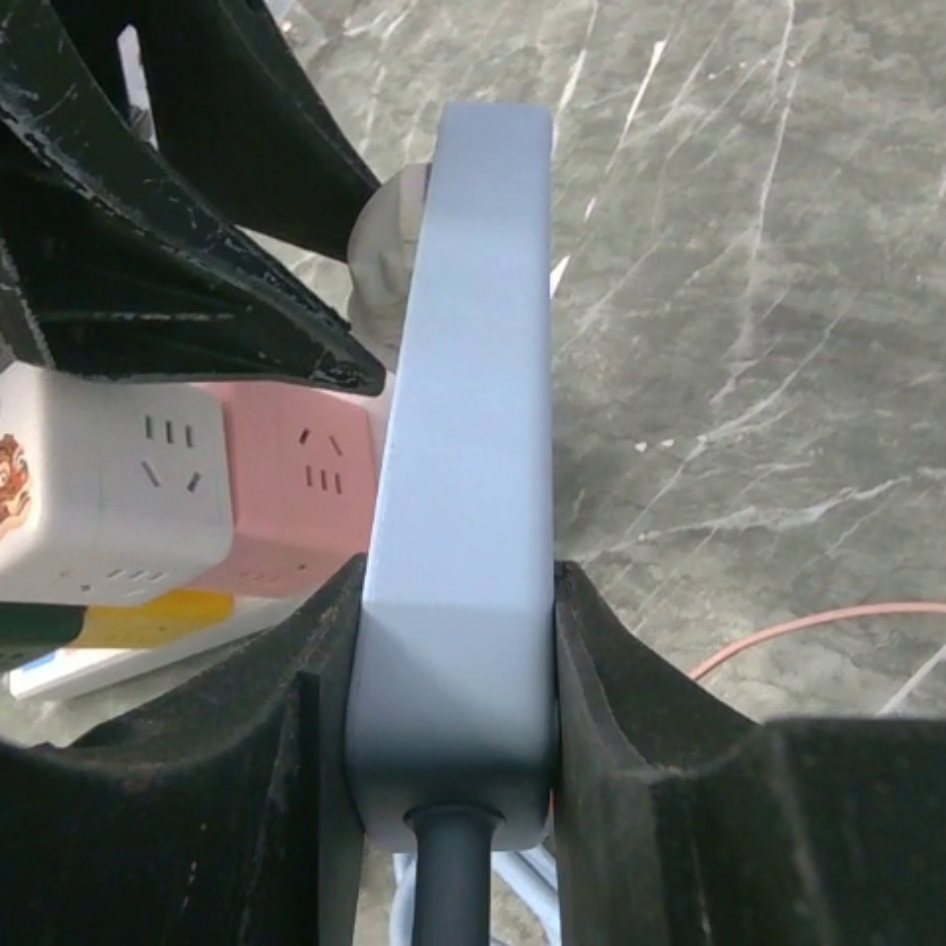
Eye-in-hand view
From the viewpoint of someone facing the lens, which side is the yellow plug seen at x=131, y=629 on when compared to the long white socket strip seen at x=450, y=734, right or left?
right

If they were exactly equal in size, which would fill less of the frame: the yellow plug or the long white socket strip?
the yellow plug

If the yellow plug slid sideways at a constant speed, which way, right or left, would get it out of the photo sooner?
left

If the long white socket strip and the yellow plug were towed in a line straight toward the camera, would the long white socket strip be in front?
yes

